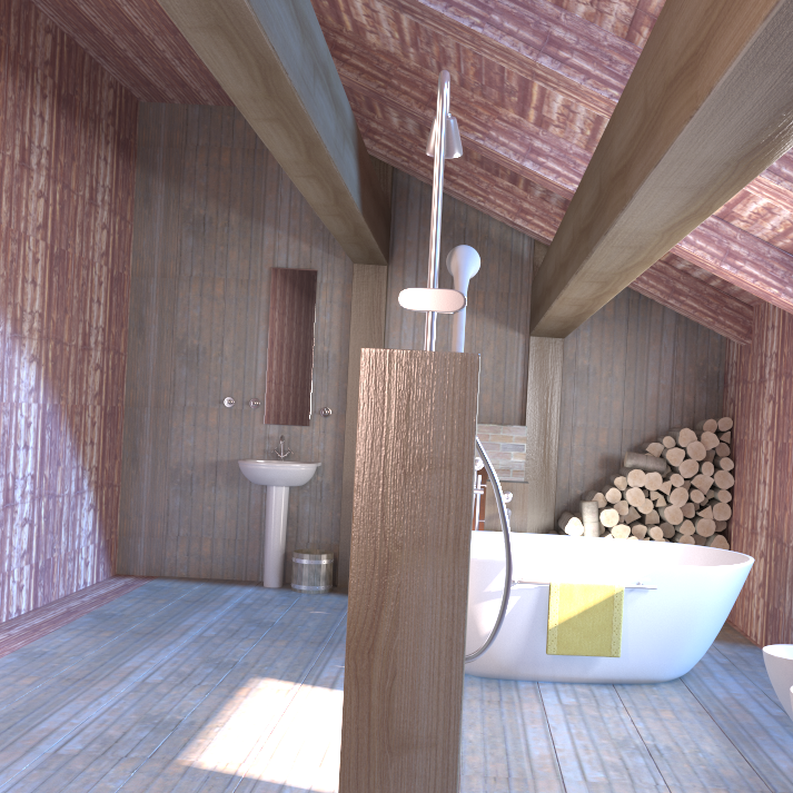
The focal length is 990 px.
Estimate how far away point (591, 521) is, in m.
7.08
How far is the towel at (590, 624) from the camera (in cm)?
484.2
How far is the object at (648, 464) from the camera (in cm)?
719.5
